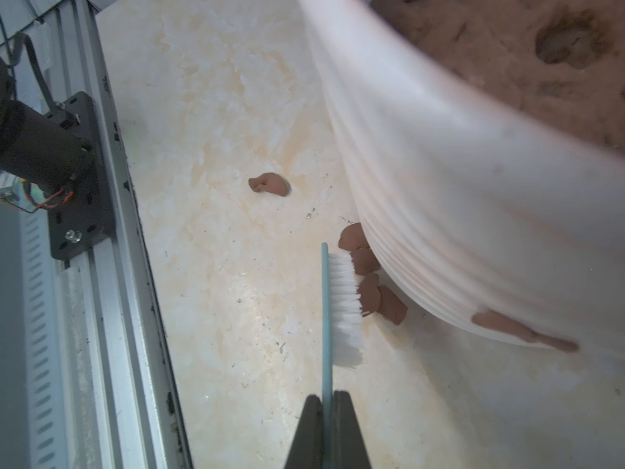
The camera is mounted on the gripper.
Prompt: Camera distance of the metal rail at (112, 284)?
Options: 261 mm | 119 mm
Response: 261 mm

Prompt: What's the distance from my viewpoint to the surface at (98, 197)?
Options: 121 mm | 186 mm | 284 mm
Response: 284 mm

Prompt: Is the surface at (144, 269) or the teal brush at (345, 308) the nearer one?
Options: the surface at (144, 269) | the teal brush at (345, 308)
Response: the teal brush at (345, 308)

Prompt: Report the depth value at the surface at (311, 249).
Options: 68 mm | 122 mm | 217 mm
Response: 217 mm

